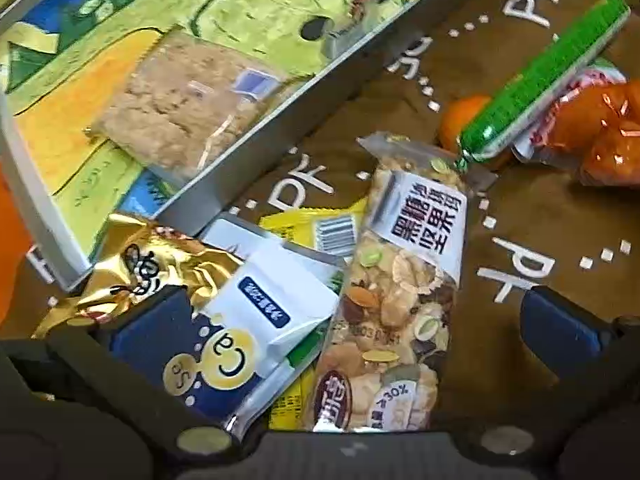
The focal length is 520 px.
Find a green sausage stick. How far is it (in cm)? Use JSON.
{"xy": [548, 73], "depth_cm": 20.2}
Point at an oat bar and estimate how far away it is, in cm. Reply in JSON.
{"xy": [186, 108], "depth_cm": 24.9}
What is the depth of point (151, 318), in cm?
11.2
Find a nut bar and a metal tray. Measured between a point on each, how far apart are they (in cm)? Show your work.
Nut bar: at (402, 282), depth ≈ 15.8 cm
Metal tray: at (26, 171), depth ≈ 25.4 cm
Gap across the image ≈ 20.7 cm
Depth gap = 25.4 − 15.8 = 9.6 cm
Straight-line distance = √(gap across the image² + depth gap²) = √(20.7² + 9.6²) = 22.8 cm
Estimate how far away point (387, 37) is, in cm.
24.8
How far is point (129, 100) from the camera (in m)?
0.262
